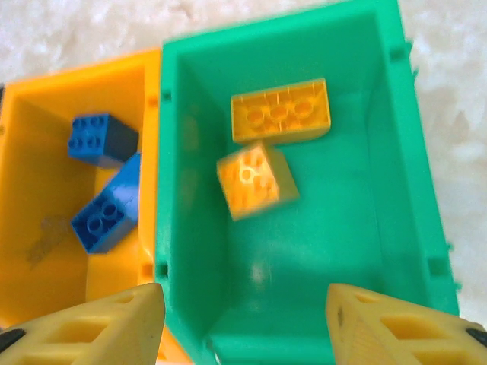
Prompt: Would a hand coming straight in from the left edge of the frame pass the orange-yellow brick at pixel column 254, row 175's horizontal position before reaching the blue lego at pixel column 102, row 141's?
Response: No

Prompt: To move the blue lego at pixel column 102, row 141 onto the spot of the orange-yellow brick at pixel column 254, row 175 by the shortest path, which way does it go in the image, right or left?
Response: Right

